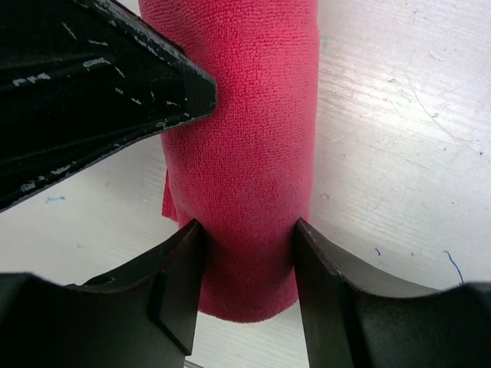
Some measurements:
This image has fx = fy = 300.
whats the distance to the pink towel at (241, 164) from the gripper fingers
Around 4.1 centimetres, I'd say.

